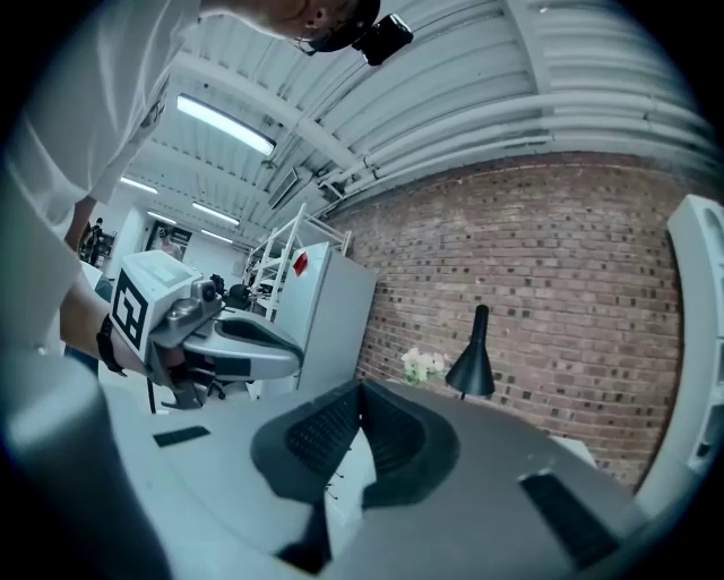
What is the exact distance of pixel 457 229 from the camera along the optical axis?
3.610 ft

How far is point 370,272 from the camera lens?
52.81 inches

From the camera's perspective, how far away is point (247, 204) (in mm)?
3176

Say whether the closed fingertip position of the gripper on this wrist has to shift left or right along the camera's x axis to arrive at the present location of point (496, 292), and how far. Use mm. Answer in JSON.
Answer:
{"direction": "right", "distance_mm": 797}

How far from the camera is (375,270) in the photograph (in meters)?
1.558

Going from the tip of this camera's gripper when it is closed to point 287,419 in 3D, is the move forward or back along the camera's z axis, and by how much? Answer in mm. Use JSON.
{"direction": "back", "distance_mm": 53}

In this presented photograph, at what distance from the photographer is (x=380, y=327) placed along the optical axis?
1.329m

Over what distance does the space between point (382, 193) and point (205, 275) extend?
6.919 metres

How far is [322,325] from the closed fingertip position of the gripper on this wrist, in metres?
0.988

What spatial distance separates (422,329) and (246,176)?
3.606 metres

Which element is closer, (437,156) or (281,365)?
(281,365)

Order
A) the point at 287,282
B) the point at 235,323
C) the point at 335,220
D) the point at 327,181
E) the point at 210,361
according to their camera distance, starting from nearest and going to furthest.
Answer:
the point at 210,361 → the point at 235,323 → the point at 287,282 → the point at 327,181 → the point at 335,220

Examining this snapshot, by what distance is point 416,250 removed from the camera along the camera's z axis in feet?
4.260

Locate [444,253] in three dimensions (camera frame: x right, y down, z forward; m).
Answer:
(0.600, -0.254, 1.133)

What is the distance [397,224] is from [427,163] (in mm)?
617

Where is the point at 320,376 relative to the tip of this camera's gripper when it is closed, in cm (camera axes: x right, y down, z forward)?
(-26.4, 54.6, 94.7)

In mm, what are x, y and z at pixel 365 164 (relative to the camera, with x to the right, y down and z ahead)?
(51, -1211, 1442)

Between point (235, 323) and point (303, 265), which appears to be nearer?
point (235, 323)

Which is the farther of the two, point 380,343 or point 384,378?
point 380,343

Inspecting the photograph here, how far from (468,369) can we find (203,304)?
0.549m

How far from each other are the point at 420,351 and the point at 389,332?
11.14 inches

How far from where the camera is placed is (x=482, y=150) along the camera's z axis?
923 mm

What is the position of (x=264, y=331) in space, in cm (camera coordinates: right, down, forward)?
(-10.8, 4.8, 17.0)

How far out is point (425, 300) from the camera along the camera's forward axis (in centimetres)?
113.4

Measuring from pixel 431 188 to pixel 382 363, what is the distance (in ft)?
5.158

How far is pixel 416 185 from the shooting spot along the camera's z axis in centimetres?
149.5

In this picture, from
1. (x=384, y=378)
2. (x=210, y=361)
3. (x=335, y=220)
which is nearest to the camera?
(x=210, y=361)
